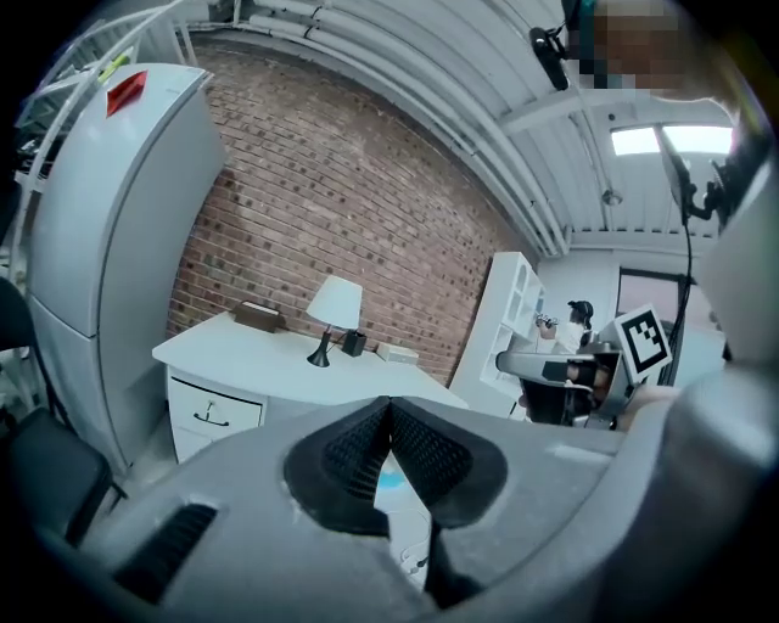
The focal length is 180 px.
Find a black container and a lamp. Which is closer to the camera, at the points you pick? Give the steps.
Black container: at (356, 341), depth ≈ 95.9 cm
Lamp: at (334, 306), depth ≈ 64.8 cm
Depths: 64.8 < 95.9
Answer: lamp
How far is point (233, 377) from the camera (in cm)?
39.1
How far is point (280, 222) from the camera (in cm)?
84.3
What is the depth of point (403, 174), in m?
1.104
